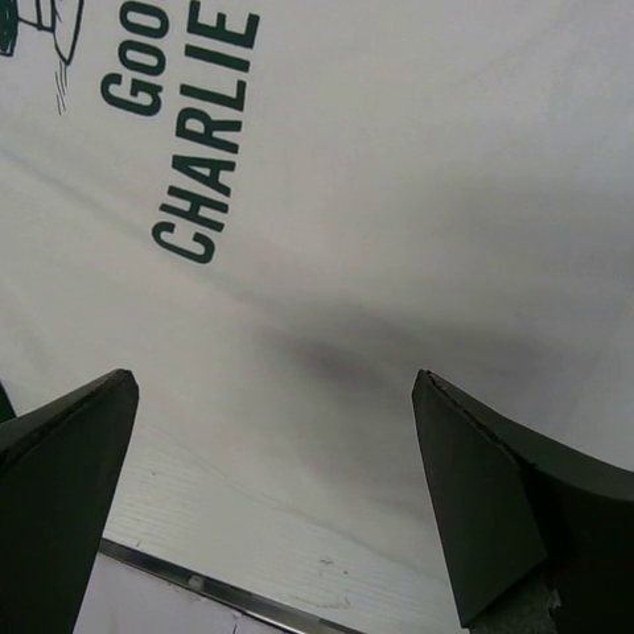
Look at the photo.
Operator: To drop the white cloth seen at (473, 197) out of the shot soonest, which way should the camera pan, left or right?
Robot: left
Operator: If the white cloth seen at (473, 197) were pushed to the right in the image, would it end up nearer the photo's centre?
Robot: no
